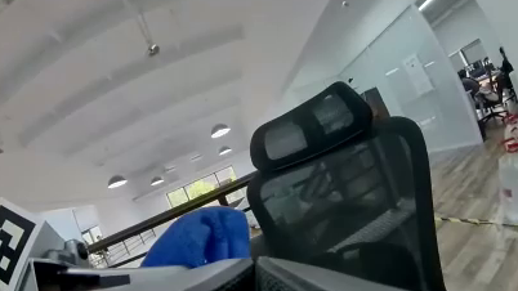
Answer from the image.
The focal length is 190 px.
Give me the longest visible dimension of the headrest. Roughly is fine. -> About 34 centimetres.
